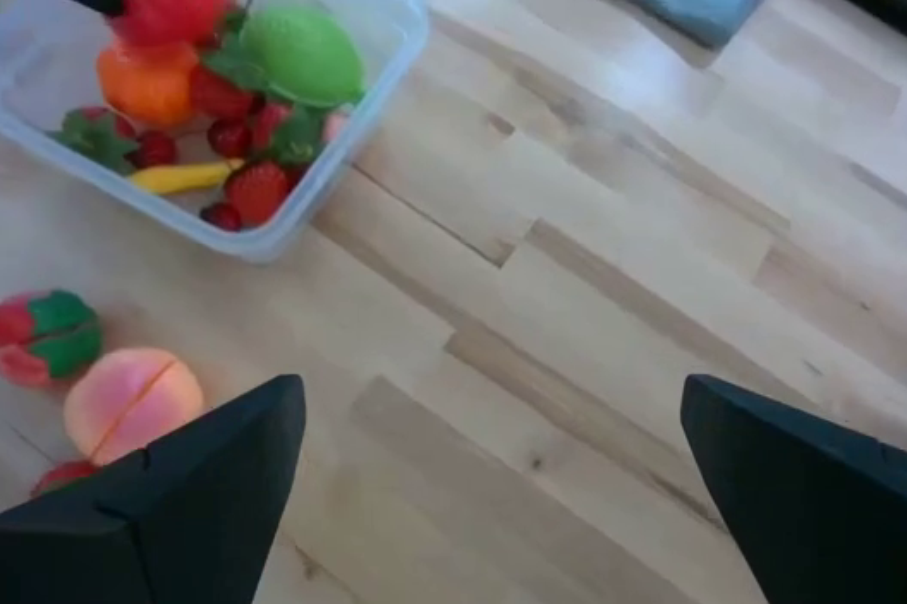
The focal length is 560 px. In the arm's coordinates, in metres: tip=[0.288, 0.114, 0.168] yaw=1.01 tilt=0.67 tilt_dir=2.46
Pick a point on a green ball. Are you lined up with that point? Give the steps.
Green ball: pixel (298, 42)
Where the gripper would land if lowered straight down: (444, 449)
Gap right in the image ≈ -0.082 m
Gap up in the image ≈ 0.205 m
Image right, in the arm's axes = (cos(yaw), sin(yaw)) = (cos(1.01), sin(1.01)) = (0.532, 0.847)
Image up, in the arm's axes = (-sin(yaw), cos(yaw)) = (-0.847, 0.532)
Move = gap right × image right + gap up × image up = -0.082 × (0.532, 0.847) + 0.205 × (-0.847, 0.532) = (-0.217, 0.040) m
Target = tip + move = (0.288, 0.114) + (-0.217, 0.040) = (0.071, 0.154) m
Distance to move = √((-0.217)² + 0.040²) = 0.221 m
Lined up (within 0.02 m)? 0.221 ≥ 0.02, so no
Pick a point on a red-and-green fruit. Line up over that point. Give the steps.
Red-and-green fruit: pixel (42, 332)
Where the gripper would land if lowered straight down: (444, 449)
Gap right in the image ≈ -0.178 m
Gap up in the image ≈ 0.045 m
Image right, in the arm's axes = (cos(yaw), sin(yaw)) = (cos(1.01), sin(1.01)) = (0.532, 0.847)
Image up, in the arm's axes = (-sin(yaw), cos(yaw)) = (-0.847, 0.532)
Move = gap right × image right + gap up × image up = -0.178 × (0.532, 0.847) + 0.045 × (-0.847, 0.532) = (-0.133, -0.127) m
Target = tip + move = (0.288, 0.114) + (-0.133, -0.127) = (0.155, -0.013) m
Distance to move = √((-0.133)² + (-0.127)²) = 0.184 m
Already lined up (within 0.02 m)? 0.184 ≥ 0.02, so no
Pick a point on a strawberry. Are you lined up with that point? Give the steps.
Strawberry: pixel (256, 186)
Where the gripper would land if lowered straight down: (444, 449)
Gap right in the image ≈ -0.099 m
Gap up in the image ≈ 0.128 m
Image right, in the arm's axes = (cos(yaw), sin(yaw)) = (cos(1.01), sin(1.01)) = (0.532, 0.847)
Image up, in the arm's axes = (-sin(yaw), cos(yaw)) = (-0.847, 0.532)
Move = gap right × image right + gap up × image up = -0.099 × (0.532, 0.847) + 0.128 × (-0.847, 0.532) = (-0.161, -0.016) m
Target = tip + move = (0.288, 0.114) + (-0.161, -0.016) = (0.127, 0.098) m
Distance to move = √((-0.161)² + (-0.016)²) = 0.162 m
Lined up (within 0.02 m)? 0.162 ≥ 0.02, so no
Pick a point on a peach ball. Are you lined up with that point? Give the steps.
Peach ball: pixel (138, 398)
Where the gripper would land if lowered straight down: (444, 449)
Gap right in the image ≈ -0.131 m
Gap up in the image ≈ 0.017 m
Image right, in the arm's axes = (cos(yaw), sin(yaw)) = (cos(1.01), sin(1.01)) = (0.532, 0.847)
Image up, in the arm's axes = (-sin(yaw), cos(yaw)) = (-0.847, 0.532)
Move = gap right × image right + gap up × image up = -0.131 × (0.532, 0.847) + 0.017 × (-0.847, 0.532) = (-0.084, -0.102) m
Target = tip + move = (0.288, 0.114) + (-0.084, -0.102) = (0.204, 0.012) m
Distance to move = √((-0.084)² + (-0.102)²) = 0.132 m
Lined up (within 0.02 m)? 0.132 ≥ 0.02, so no
